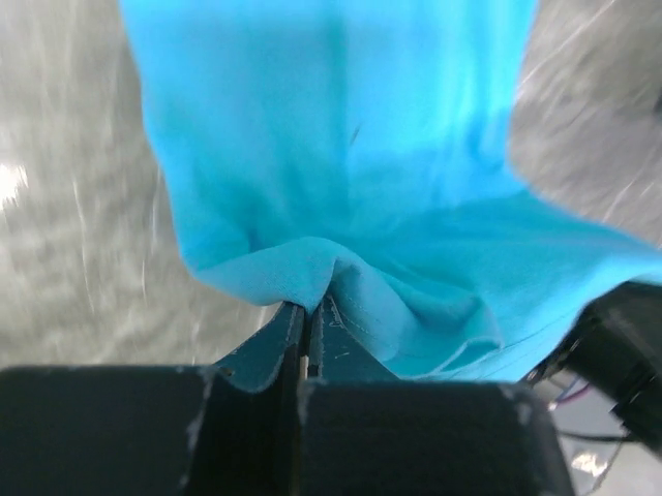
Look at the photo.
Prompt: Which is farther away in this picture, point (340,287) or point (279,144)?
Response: Point (279,144)

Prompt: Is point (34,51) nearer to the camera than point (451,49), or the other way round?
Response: Point (34,51)

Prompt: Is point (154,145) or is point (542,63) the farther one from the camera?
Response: Point (542,63)

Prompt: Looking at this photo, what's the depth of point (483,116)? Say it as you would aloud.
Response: Twenty-four centimetres

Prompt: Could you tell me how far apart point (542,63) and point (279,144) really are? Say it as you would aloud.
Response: Eighteen centimetres

